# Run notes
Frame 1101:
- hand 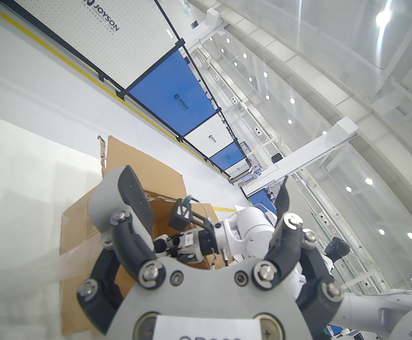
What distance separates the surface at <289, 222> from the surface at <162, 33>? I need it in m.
About 2.34 m.
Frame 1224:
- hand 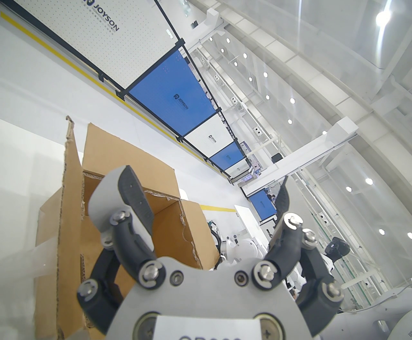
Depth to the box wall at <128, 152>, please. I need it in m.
About 0.39 m.
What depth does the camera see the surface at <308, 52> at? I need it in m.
About 4.31 m.
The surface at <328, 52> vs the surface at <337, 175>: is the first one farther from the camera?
No.
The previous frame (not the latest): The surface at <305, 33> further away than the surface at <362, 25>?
Yes.
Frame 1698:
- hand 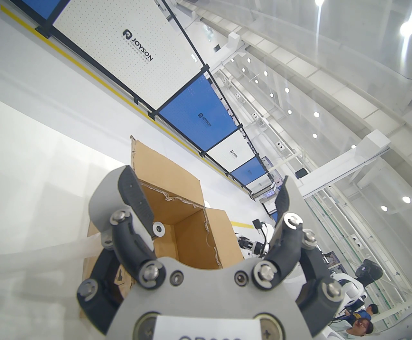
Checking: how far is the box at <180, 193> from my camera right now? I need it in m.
About 0.48 m.
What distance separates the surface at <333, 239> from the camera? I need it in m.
About 5.54 m.
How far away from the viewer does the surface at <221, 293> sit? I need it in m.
About 0.05 m.
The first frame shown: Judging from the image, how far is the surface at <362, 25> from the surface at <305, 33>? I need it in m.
About 1.51 m.
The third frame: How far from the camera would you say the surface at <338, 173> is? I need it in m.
About 4.13 m.
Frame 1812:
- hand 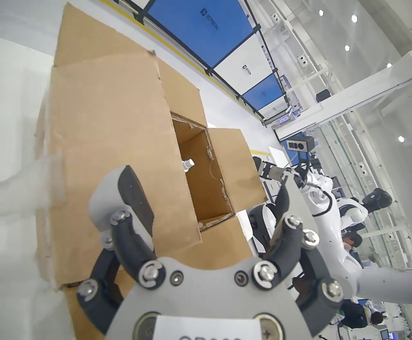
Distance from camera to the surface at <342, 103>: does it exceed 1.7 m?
Yes.
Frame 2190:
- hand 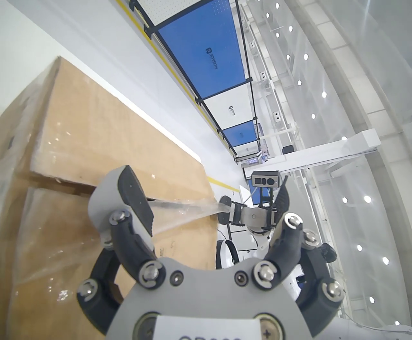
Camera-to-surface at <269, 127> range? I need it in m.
About 5.95 m.
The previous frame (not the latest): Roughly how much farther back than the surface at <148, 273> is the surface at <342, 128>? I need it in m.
About 5.37 m.
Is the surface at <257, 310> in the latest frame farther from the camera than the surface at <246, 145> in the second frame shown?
No.
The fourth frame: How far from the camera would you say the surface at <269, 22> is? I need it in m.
About 4.53 m.
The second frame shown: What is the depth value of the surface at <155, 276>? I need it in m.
About 0.06 m.
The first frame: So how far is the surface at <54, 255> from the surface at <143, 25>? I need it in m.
About 2.18 m.
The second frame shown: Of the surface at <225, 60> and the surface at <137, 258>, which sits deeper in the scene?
The surface at <225, 60>.
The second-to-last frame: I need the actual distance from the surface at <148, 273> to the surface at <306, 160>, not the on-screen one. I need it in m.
About 0.48 m.
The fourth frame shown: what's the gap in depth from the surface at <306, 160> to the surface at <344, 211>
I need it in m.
About 0.99 m.
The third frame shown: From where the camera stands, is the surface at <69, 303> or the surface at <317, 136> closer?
The surface at <69, 303>.
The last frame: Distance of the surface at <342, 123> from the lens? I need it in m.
About 4.50 m.
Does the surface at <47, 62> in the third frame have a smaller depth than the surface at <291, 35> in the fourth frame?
Yes.
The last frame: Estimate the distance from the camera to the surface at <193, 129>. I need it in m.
About 2.45 m.
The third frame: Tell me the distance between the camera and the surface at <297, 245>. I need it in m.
About 0.07 m.
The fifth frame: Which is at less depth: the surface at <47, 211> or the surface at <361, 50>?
The surface at <47, 211>.
